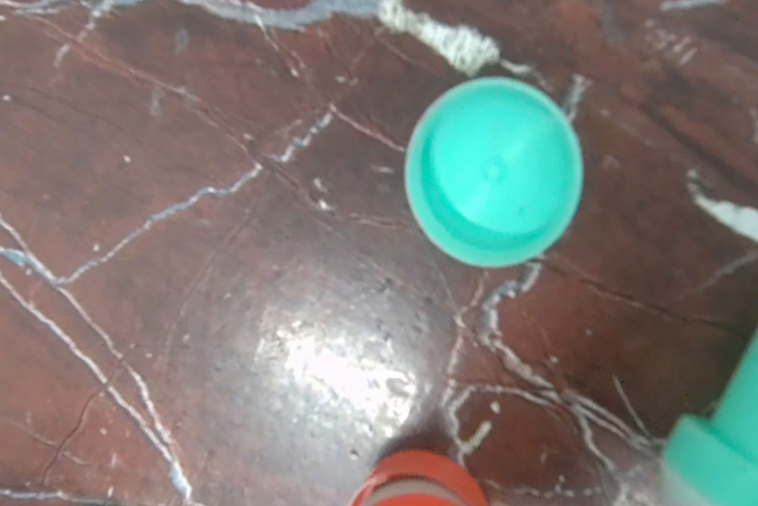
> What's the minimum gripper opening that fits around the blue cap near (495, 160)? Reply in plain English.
Something like 2.7 cm.
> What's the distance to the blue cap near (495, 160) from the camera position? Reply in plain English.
About 9.7 cm from the camera.
